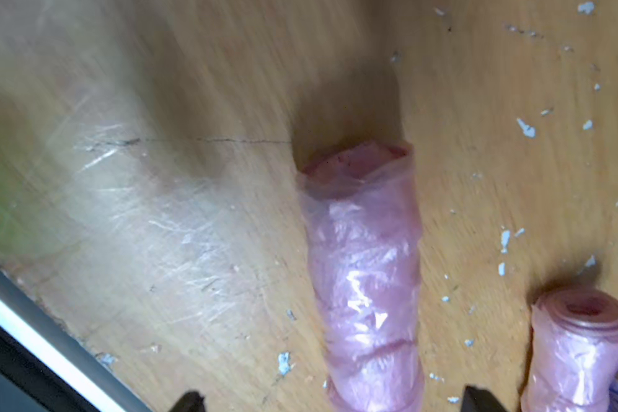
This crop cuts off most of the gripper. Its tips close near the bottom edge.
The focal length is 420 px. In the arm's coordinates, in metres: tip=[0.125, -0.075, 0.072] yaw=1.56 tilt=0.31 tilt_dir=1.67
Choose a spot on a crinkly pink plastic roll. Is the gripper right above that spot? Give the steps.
Crinkly pink plastic roll: pixel (364, 300)
Where the gripper would land: (272, 241)
Error right in the picture ≈ 0.024 m
Error up in the picture ≈ -0.007 m
Picture right, in the arm's axes = (cos(yaw), sin(yaw)) = (cos(1.56), sin(1.56)) = (0.011, 1.000)
Picture up, in the arm's axes = (-sin(yaw), cos(yaw)) = (-1.000, 0.011)
Move = error right · picture right + error up · picture up = 0.024 · (0.011, 1.000) + (-0.007) · (-1.000, 0.011) = (0.007, 0.024) m
New position = tip + move = (0.125, -0.075) + (0.007, 0.024) = (0.132, -0.051) m
Distance to move = √(0.007² + 0.024²) = 0.025 m
Lined up (within 0.02 m)? 0.025 ≥ 0.02, so no
